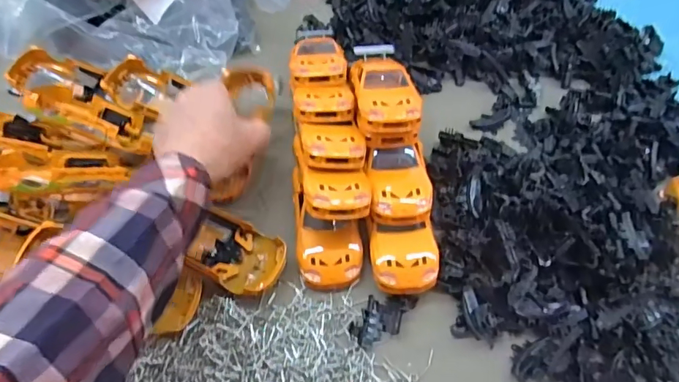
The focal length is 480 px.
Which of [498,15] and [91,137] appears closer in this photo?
[91,137]

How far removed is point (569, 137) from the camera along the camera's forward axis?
477 mm

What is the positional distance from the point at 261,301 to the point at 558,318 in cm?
23.2

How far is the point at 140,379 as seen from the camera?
13.70 inches

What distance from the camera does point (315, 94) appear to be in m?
0.42

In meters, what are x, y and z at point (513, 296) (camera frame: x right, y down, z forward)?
(0.130, 0.079, 0.359)

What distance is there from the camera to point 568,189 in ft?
1.39

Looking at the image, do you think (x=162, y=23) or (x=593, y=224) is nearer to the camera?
(x=593, y=224)

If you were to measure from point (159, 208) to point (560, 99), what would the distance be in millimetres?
419

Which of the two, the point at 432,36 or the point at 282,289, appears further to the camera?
the point at 432,36

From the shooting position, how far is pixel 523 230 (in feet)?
1.34

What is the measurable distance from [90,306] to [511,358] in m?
0.29

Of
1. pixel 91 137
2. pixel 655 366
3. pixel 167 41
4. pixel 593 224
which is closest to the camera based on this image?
pixel 655 366

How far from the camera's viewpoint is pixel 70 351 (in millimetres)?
246

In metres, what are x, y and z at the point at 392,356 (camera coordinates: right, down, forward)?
(0.040, 0.126, 0.364)

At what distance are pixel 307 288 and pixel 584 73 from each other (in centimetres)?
38.4

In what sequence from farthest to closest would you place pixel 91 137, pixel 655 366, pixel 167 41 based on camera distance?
1. pixel 167 41
2. pixel 91 137
3. pixel 655 366

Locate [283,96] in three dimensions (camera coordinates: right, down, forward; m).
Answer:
(-0.056, -0.094, 0.480)

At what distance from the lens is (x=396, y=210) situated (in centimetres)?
38.4

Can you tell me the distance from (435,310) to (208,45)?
13.41 inches

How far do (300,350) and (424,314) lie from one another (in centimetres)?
10.1

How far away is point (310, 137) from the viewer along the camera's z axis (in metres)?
0.39

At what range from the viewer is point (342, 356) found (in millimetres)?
361
